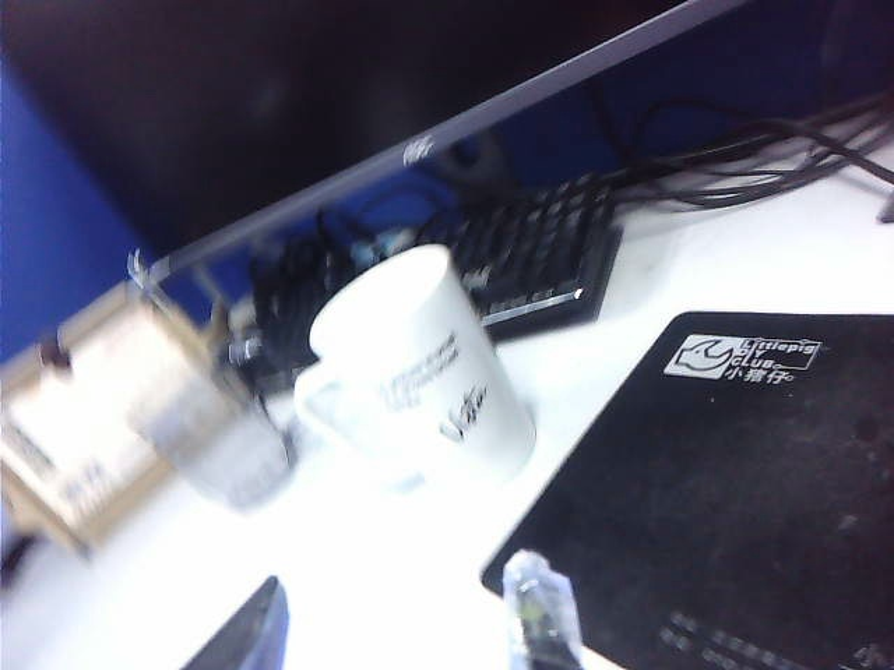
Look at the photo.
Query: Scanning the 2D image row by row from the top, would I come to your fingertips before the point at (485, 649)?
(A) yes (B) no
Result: A
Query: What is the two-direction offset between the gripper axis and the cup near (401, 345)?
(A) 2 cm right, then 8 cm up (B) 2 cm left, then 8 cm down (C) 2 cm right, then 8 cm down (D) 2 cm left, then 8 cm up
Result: B
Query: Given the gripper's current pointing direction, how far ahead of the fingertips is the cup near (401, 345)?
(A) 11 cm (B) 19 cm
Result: B
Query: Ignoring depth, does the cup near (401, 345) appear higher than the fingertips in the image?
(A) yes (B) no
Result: A
